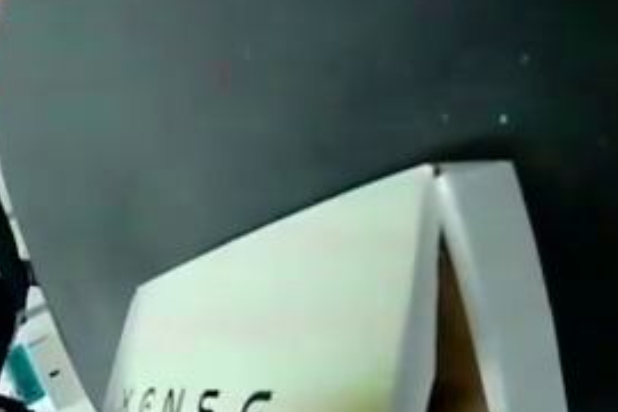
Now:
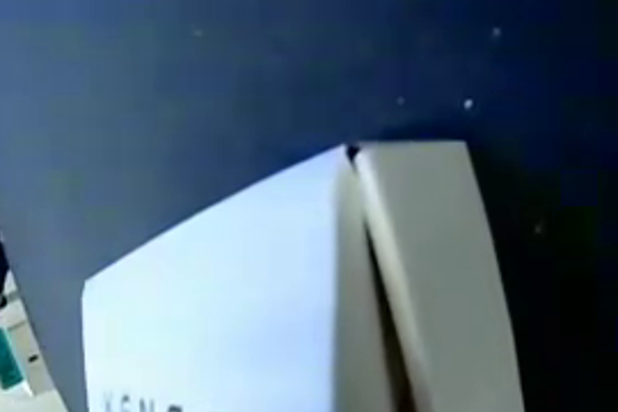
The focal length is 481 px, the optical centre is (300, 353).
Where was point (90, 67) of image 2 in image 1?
[128, 85]
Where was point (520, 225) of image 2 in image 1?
[554, 222]
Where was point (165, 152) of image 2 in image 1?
[215, 164]
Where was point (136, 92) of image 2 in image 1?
[180, 109]
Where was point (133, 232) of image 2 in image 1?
[180, 241]
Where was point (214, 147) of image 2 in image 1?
[266, 159]
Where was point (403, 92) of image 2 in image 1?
[448, 110]
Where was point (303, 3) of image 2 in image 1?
[350, 29]
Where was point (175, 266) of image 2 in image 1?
[246, 269]
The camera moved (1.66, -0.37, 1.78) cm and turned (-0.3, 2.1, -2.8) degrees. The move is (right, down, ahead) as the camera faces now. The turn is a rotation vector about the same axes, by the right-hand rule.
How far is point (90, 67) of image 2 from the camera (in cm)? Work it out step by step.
Same point in image 1: (128, 85)
Lens distortion: too large to triangulate
Depth by eye ≈ 22.6 cm
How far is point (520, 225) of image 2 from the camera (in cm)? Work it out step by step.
Same point in image 1: (554, 222)
Lens distortion: too large to triangulate
Depth by eye ≈ 10.4 cm
